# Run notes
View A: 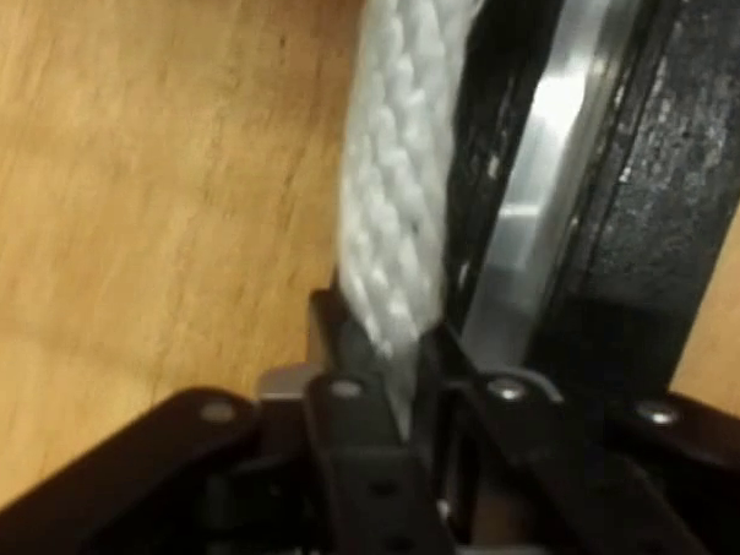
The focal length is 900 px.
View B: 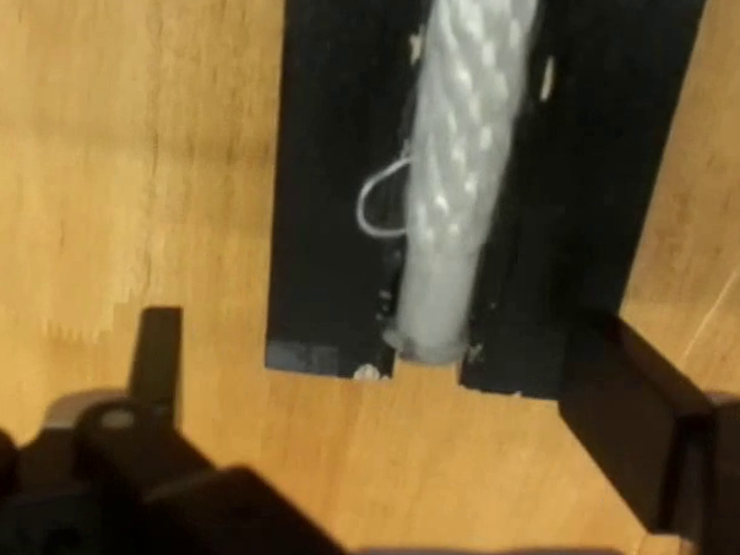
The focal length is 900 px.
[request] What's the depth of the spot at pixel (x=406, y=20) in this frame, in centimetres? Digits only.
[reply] 15.5
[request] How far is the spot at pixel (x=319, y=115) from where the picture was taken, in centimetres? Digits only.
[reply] 16.4
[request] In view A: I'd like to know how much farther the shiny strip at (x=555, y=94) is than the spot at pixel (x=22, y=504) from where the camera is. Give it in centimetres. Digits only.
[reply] 7.8
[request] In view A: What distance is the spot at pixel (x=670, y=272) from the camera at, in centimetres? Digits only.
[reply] 18.1
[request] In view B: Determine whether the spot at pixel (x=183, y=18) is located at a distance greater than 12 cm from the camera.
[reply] yep
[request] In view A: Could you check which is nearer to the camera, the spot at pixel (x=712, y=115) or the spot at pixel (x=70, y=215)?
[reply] spot at pixel (x=712, y=115)
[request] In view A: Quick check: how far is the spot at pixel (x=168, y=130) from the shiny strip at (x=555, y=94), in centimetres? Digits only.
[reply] 10.5
